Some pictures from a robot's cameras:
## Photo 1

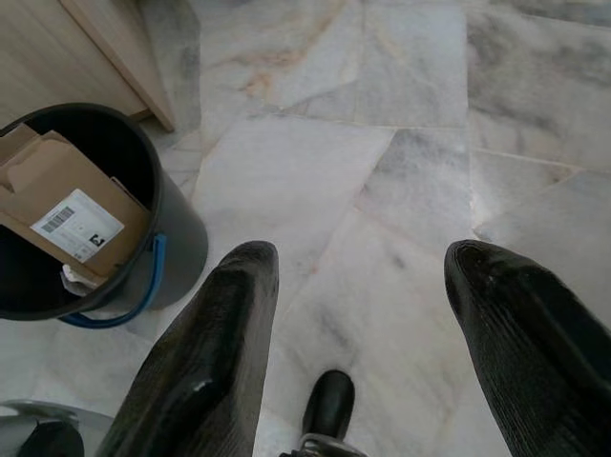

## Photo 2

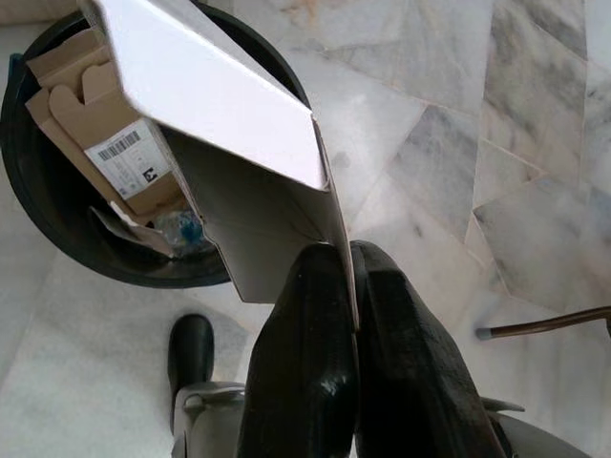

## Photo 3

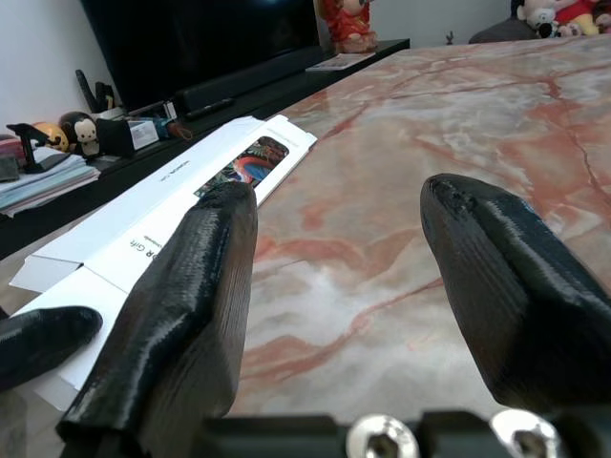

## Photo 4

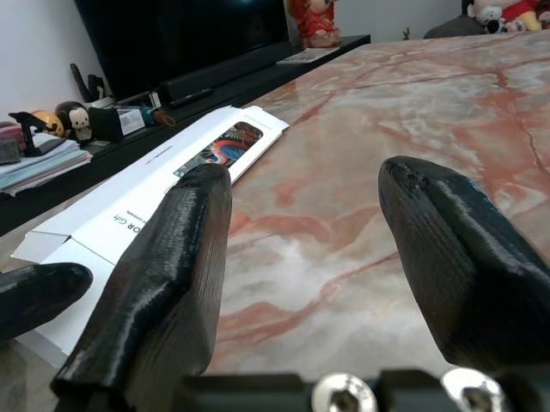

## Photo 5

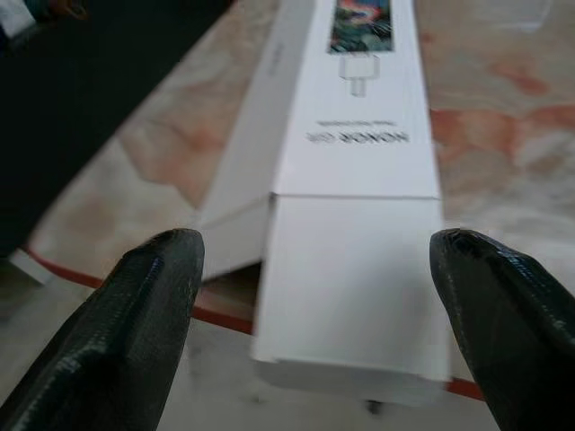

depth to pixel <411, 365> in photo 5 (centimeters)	9.4
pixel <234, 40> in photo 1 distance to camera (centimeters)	82.5
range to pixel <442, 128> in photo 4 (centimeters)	35.4
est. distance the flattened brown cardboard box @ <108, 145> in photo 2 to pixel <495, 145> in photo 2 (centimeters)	77.7
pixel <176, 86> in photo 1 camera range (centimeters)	81.4
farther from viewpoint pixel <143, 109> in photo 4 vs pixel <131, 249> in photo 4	pixel <143, 109> in photo 4
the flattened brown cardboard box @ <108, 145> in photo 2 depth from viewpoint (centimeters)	42.4
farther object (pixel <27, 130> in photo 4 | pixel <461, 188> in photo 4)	pixel <27, 130> in photo 4
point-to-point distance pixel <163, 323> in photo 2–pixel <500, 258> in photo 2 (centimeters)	68.7
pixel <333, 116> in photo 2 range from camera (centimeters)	75.2
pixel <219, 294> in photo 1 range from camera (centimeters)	6.6
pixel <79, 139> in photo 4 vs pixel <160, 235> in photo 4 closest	pixel <160, 235> in photo 4
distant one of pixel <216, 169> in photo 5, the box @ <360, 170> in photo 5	pixel <216, 169> in photo 5
